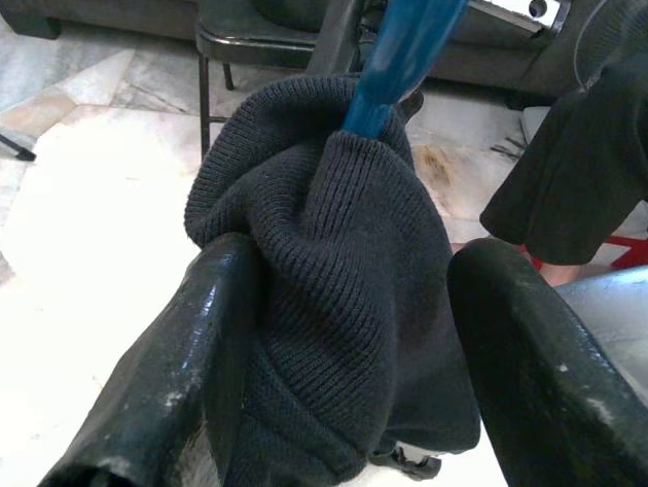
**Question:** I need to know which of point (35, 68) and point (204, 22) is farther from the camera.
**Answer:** Point (35, 68)

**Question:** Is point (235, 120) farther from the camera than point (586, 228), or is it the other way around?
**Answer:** Point (586, 228)

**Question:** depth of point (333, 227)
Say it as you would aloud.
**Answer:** Eight centimetres

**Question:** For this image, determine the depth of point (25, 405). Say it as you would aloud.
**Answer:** Sixty-nine centimetres

